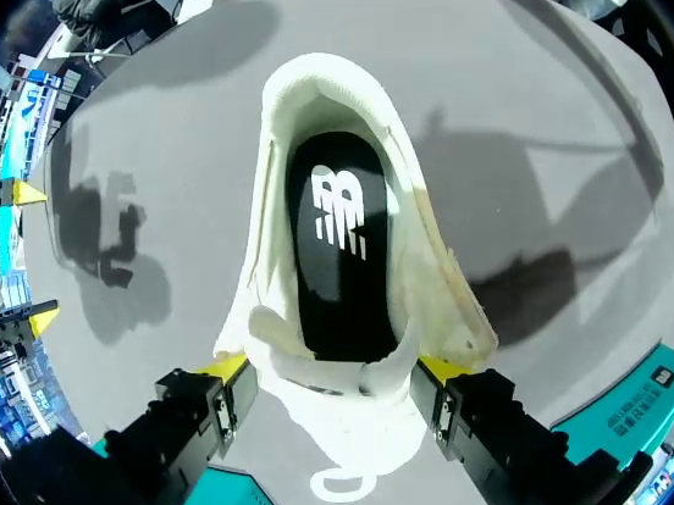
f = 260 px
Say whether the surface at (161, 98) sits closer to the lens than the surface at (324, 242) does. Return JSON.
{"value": false}
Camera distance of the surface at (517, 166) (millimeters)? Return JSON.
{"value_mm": 175}
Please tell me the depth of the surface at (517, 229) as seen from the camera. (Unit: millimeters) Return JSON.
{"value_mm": 181}
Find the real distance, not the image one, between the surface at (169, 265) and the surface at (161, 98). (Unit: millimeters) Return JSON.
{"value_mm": 188}
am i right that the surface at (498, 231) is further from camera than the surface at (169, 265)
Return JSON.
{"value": false}
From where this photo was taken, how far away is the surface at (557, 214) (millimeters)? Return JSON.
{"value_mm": 174}
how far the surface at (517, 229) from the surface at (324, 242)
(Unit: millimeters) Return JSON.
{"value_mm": 162}
